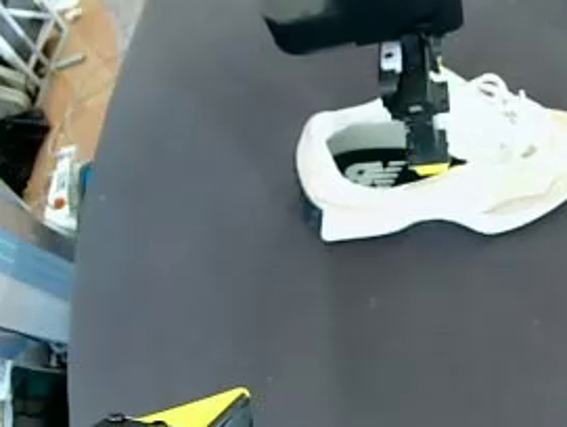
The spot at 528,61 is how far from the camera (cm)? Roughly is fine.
The spot at 528,61 sits about 44 cm away.
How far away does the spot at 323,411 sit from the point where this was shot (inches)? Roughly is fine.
The spot at 323,411 sits about 14 in away.
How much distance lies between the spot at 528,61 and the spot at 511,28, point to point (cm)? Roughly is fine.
6 cm or so.
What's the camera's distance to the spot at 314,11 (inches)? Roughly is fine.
Around 9 in.
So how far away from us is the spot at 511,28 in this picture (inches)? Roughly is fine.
Depth: 18 in.
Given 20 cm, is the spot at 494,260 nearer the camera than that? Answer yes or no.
no
